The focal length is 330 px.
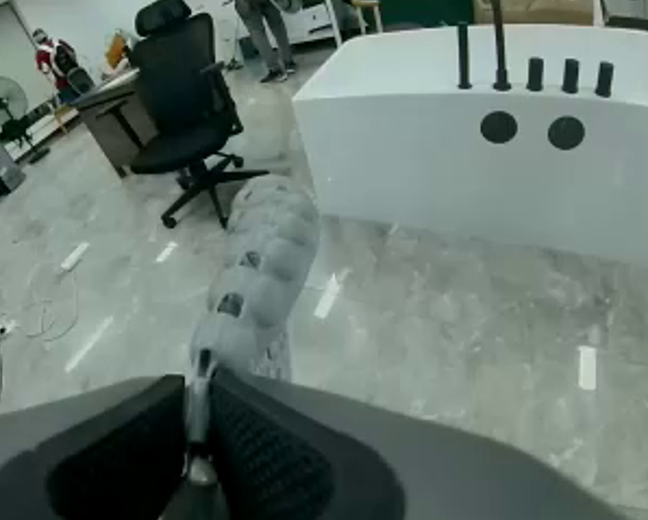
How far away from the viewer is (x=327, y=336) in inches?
44.05

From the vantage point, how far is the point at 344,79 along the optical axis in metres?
1.146

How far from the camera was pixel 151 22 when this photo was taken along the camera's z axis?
132.1 centimetres

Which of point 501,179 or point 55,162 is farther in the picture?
point 55,162

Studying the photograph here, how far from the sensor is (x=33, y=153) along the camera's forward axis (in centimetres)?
338.8

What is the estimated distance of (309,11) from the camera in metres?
2.893

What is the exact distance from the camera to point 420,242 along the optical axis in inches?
52.25

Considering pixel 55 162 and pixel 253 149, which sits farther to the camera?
pixel 55 162

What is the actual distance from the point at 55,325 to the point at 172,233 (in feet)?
2.605

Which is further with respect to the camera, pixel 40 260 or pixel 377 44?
pixel 40 260

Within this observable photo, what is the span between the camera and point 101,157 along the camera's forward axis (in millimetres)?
2679

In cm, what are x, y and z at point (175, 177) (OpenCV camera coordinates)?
(-99.8, -56.9, 204.3)

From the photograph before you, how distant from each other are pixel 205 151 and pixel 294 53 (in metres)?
2.968

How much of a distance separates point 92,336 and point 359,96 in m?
1.452

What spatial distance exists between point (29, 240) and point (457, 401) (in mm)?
2830

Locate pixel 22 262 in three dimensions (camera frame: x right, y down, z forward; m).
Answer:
(-2.090, 0.083, 1.679)

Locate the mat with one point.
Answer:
(246, 286)

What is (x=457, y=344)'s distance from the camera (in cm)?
103.7
